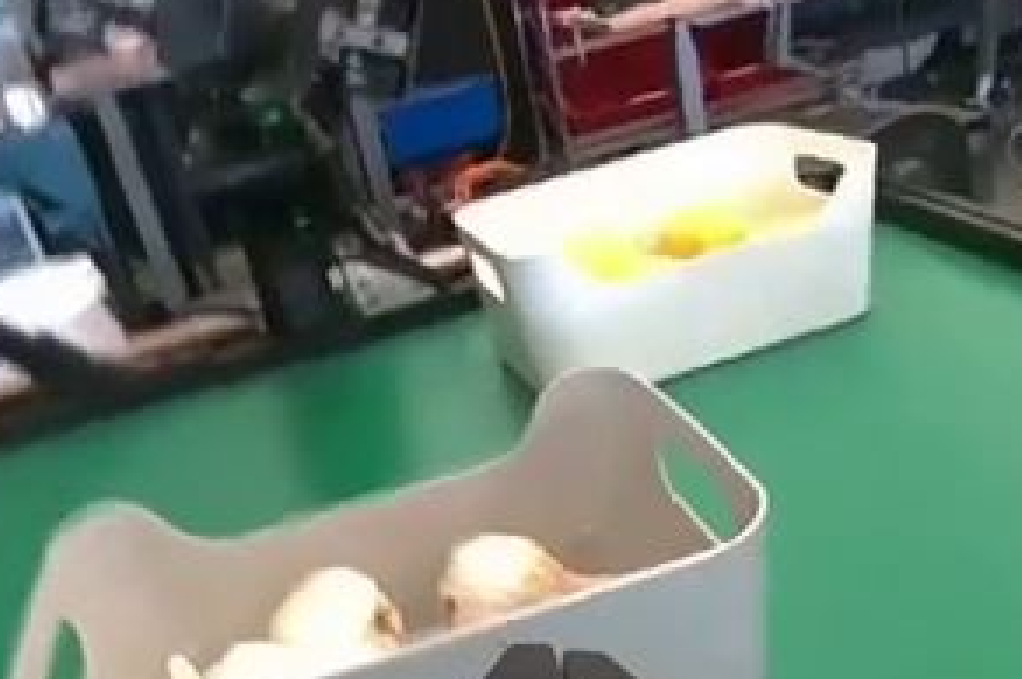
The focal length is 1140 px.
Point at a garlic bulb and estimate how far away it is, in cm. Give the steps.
Position in the image: (502, 575)
Endpoints: (438, 589), (557, 560)
Span in the image = √((557 - 438)² + (589 - 560)²) = 122 px
Physical span ≈ 3.9 cm
Distance = focal length · physical span / span in the image = 1140 · 3.9 / 122 = 36.4 cm
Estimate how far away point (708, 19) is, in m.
3.122
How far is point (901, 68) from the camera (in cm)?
358.7
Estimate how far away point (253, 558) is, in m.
0.385
